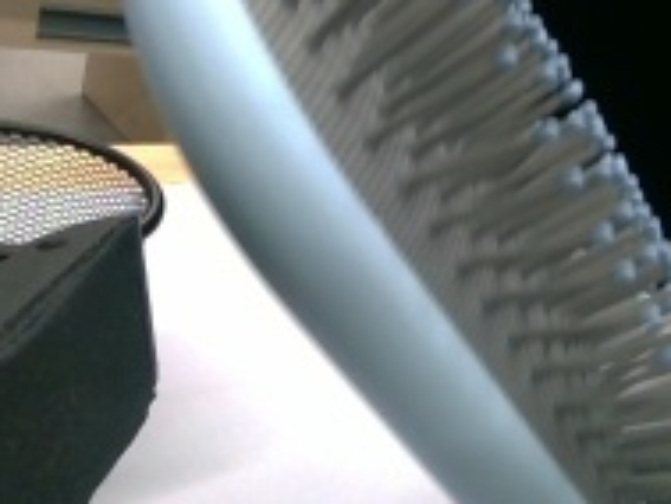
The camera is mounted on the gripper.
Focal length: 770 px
Of the spot at (601, 8) and the spot at (257, 495), nearest the camera position is the spot at (257, 495).
Weighing the spot at (296, 282) against the spot at (307, 495) for camera distance, the nearer is the spot at (296, 282).
The actual distance between the spot at (296, 282) and the spot at (257, 495) is close to 0.25 meters.
The spot at (97, 104) has a depth from the camera of 2.04 meters.
The picture puts the spot at (619, 44) at a depth of 1.33 meters.
